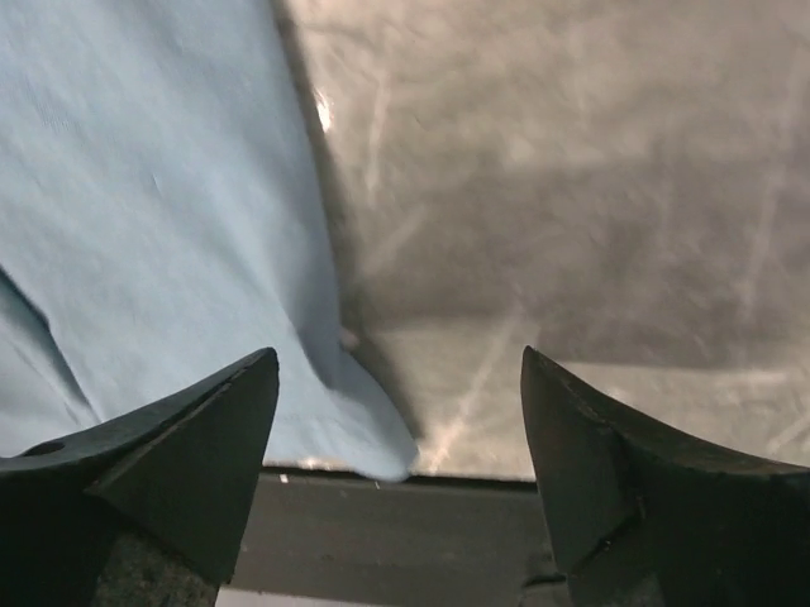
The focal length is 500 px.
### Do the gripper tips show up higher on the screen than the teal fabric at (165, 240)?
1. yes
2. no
2

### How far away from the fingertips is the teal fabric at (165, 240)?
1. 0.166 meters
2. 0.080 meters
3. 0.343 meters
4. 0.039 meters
2

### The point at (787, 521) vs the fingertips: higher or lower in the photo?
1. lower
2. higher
1

